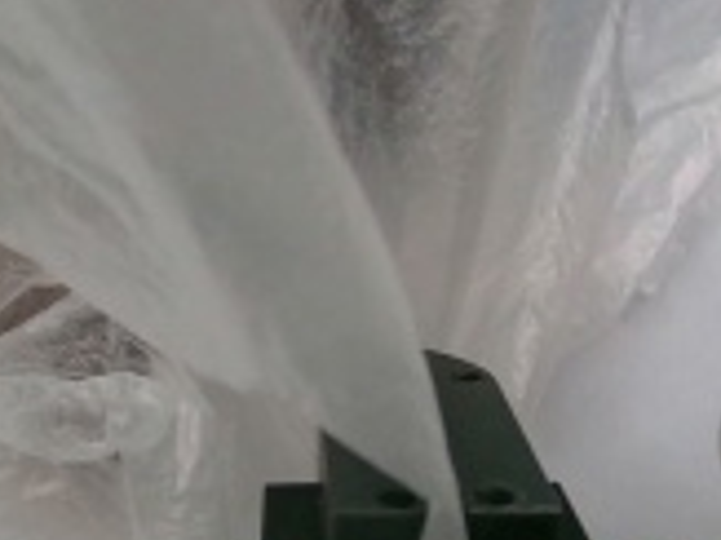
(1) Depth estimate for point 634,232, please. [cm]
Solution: 17.2
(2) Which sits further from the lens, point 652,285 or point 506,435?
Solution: point 652,285
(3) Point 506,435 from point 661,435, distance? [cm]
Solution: 7.3
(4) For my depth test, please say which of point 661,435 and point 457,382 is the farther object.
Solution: point 661,435
